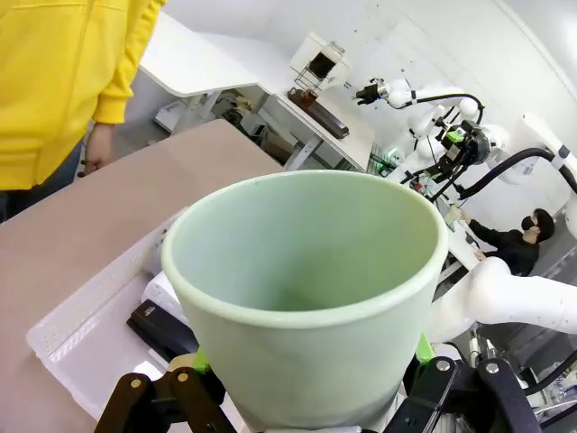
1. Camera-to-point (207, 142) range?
Point (207, 142) is at a depth of 726 millimetres.
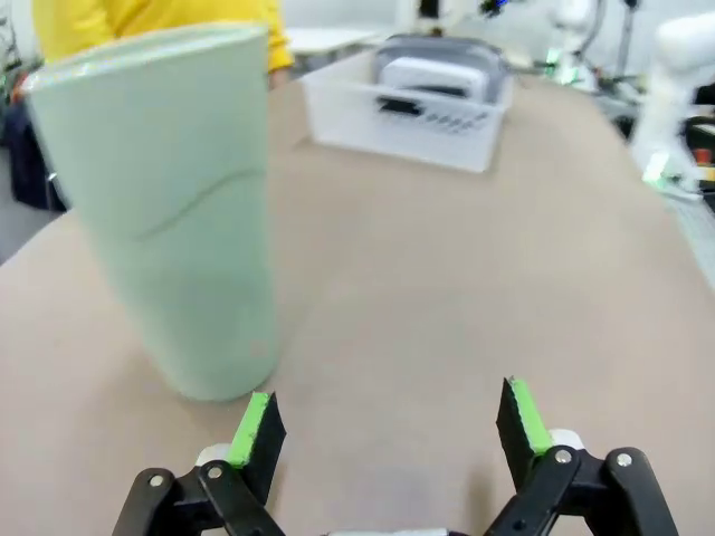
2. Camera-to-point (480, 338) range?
Point (480, 338) is at a depth of 229 millimetres.
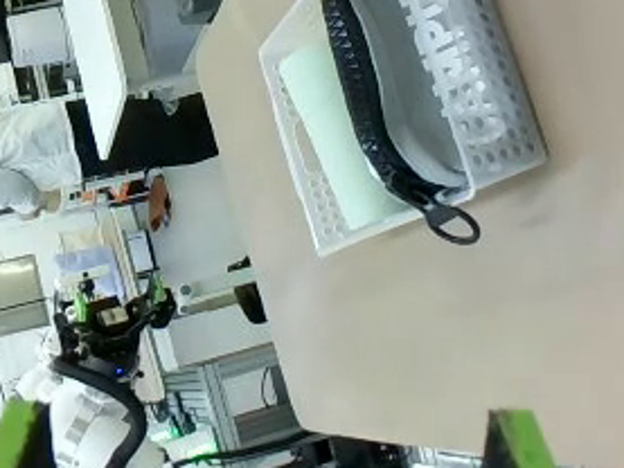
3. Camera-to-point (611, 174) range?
Point (611, 174) is at a depth of 487 millimetres.
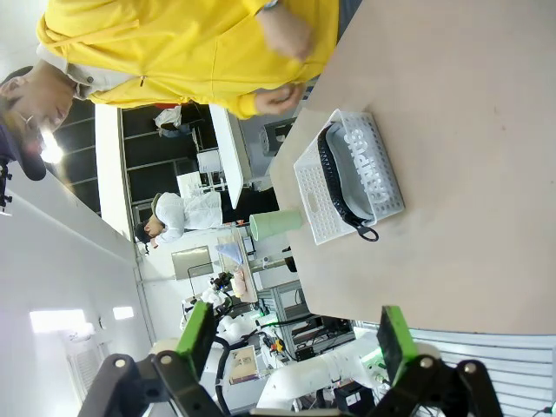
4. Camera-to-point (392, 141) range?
Point (392, 141) is at a depth of 509 millimetres.
